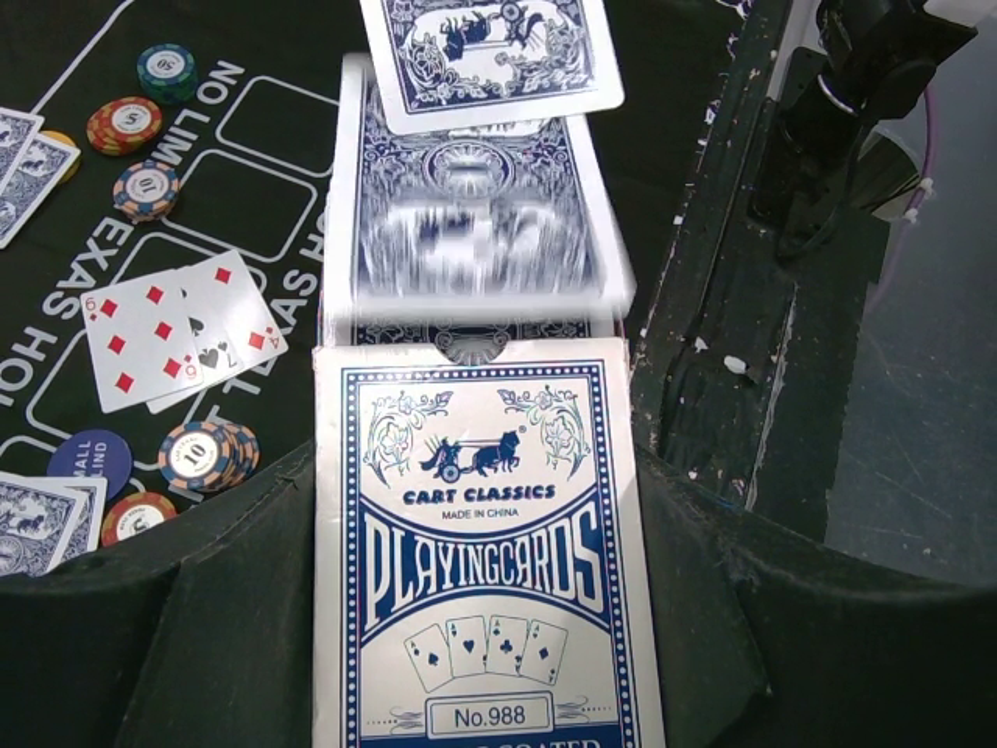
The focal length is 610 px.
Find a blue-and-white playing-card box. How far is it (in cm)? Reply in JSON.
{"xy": [483, 606], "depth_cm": 11.1}
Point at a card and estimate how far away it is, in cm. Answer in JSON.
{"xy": [461, 63], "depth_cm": 15.6}
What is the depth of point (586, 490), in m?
0.120
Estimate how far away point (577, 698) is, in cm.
4.6
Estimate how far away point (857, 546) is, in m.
0.406
